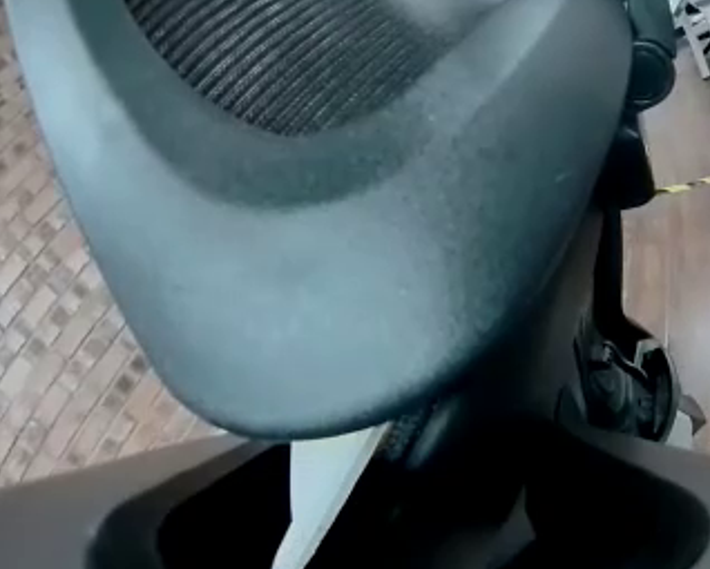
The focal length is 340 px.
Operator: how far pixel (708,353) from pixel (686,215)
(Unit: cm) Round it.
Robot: About 66 centimetres apart.
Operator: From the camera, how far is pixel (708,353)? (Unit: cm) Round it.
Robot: Pixel (708,353) sits about 68 centimetres away.
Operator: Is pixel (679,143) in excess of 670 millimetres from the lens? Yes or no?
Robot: yes
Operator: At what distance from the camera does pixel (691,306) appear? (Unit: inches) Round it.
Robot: Somewhere near 31 inches.
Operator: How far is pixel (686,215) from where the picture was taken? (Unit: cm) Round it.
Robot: 97 centimetres.
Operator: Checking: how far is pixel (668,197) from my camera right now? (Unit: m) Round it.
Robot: Somewhere near 1.08 metres.
